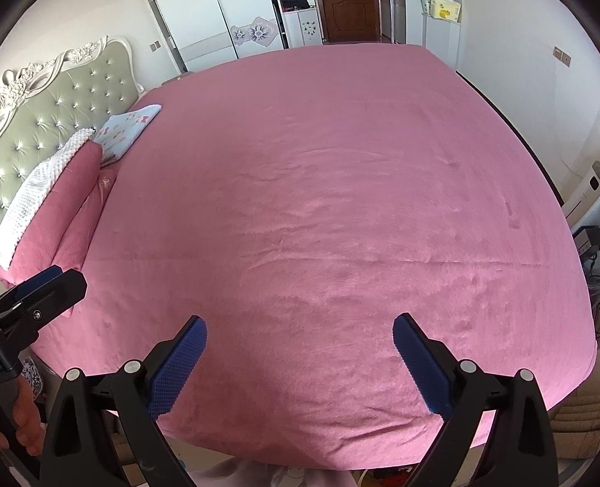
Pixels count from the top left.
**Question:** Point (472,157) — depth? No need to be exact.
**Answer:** Around 20 in.

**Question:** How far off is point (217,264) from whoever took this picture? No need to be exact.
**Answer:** Around 19 in.

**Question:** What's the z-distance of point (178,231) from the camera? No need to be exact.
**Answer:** Around 22 in.

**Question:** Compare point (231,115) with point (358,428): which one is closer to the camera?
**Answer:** Point (358,428).

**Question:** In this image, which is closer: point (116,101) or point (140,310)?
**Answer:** Point (140,310).

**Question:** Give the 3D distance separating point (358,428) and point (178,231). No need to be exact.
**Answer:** Around 23 in.

